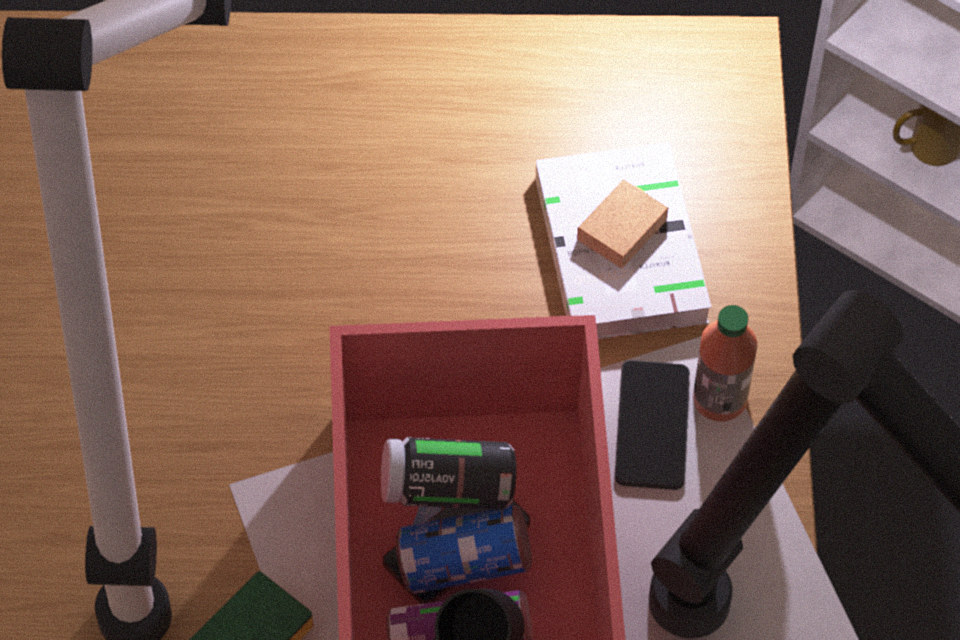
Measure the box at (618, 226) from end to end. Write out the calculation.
True size ≈ 8.5 cm
Opposite edges: (596, 251), (648, 194)
Apparent size = √((648 - 596)² + (251 - 194)²) = 77 px
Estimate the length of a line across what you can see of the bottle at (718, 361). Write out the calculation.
True size ≈ 5.5 cm
Opposite edges: (698, 358), (753, 367)
Apparent size = √((753 - 698)² + (367 - 358)²) = 56 px
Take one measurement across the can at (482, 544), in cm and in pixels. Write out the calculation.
True size ≈ 12.8 cm
Opposite edges: (398, 561), (528, 536)
Apparent size = √((528 - 398)² + (561 - 536)²) = 132 px
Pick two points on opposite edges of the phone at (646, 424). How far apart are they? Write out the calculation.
True size ≈ 6.9 cm
Opposite edges: (618, 422), (686, 427)
Apparent size = √((686 - 618)² + (427 - 422)²) = 68 px
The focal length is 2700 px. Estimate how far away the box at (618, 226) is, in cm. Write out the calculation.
Distance = focal length · true size / apparent size = 2700 · 8.5 / 77 = 298.1 cm
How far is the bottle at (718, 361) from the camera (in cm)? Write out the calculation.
Distance = focal length · true size / apparent size = 2700 · 5.5 / 56 = 265.2 cm
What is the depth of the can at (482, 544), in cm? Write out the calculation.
Distance = focal length · true size / apparent size = 2700 · 12.8 / 132 = 261.8 cm
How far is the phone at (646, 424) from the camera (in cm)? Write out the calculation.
Distance = focal length · true size / apparent size = 2700 · 6.9 / 68 = 274.0 cm
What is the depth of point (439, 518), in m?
2.696
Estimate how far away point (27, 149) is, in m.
2.949
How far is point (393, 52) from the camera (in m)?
3.026
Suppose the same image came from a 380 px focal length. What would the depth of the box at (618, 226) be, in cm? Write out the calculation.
Distance = focal length · true size / apparent size = 380 · 8.5 / 77 = 41.9 cm
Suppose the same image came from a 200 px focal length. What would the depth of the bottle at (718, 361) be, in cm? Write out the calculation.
Distance = focal length · true size / apparent size = 200 · 5.5 / 56 = 19.6 cm
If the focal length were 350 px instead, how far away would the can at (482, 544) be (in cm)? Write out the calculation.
Distance = focal length · true size / apparent size = 350 · 12.8 / 132 = 33.9 cm
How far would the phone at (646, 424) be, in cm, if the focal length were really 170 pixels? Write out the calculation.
Distance = focal length · true size / apparent size = 170 · 6.9 / 68 = 17.2 cm
